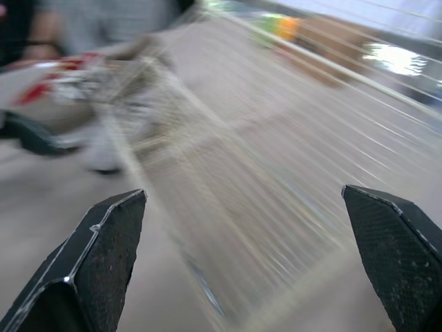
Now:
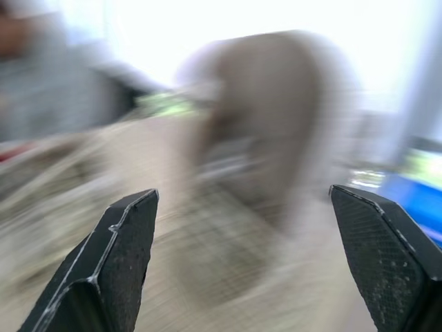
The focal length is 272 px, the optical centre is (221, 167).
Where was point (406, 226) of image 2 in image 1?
on the gripper
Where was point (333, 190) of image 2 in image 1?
on the gripper
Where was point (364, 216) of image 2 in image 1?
on the gripper
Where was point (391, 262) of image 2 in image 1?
on the gripper
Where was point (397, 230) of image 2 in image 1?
on the gripper
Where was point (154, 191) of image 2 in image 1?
on the gripper
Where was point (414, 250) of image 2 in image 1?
on the gripper
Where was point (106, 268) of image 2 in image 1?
on the gripper
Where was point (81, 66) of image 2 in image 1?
out of view
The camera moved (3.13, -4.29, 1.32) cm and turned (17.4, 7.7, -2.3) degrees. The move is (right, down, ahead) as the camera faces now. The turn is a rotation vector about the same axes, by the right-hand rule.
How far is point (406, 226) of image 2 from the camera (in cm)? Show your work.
Same point in image 1: it moves with the camera, so can't triangulate
Depth by eye ≈ 6.9 cm
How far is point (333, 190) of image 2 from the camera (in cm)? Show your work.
Same point in image 1: it moves with the camera, so can't triangulate
Depth by eye ≈ 10.2 cm
